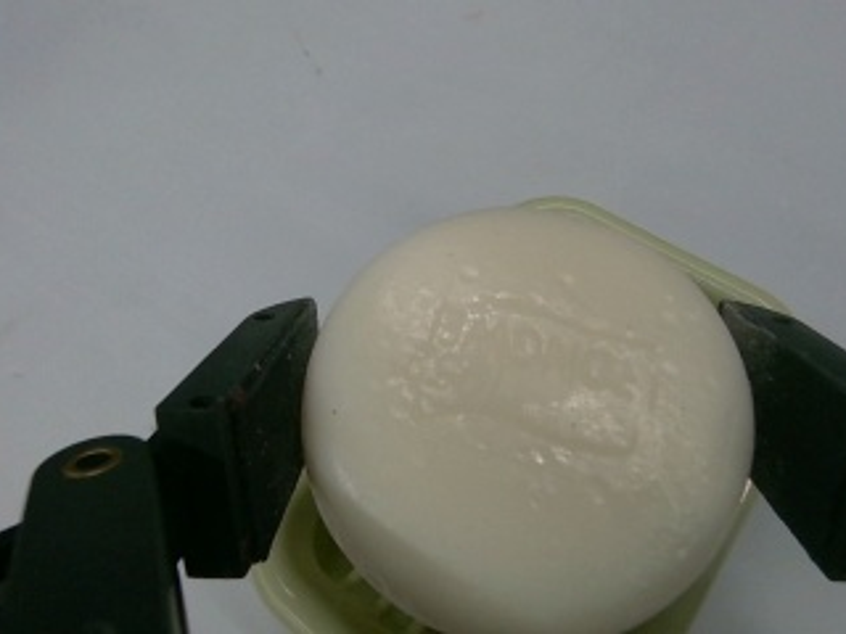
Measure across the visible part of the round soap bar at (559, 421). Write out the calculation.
Physical size ≈ 6.5 cm
Edge pixels: (305, 421), (752, 421)
Size in pixels = 752 - 305 = 447 px
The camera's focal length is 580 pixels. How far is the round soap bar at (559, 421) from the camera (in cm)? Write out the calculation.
Depth = focal length × physical size / size in pixels = 580 × 6.5 / 447 = 8.4 cm
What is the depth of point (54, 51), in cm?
25.3
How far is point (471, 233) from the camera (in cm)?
9.2
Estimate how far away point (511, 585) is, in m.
0.072
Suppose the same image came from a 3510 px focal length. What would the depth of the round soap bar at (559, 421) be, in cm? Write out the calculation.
Depth = focal length × physical size / size in pixels = 3510 × 6.5 / 447 = 51.0 cm
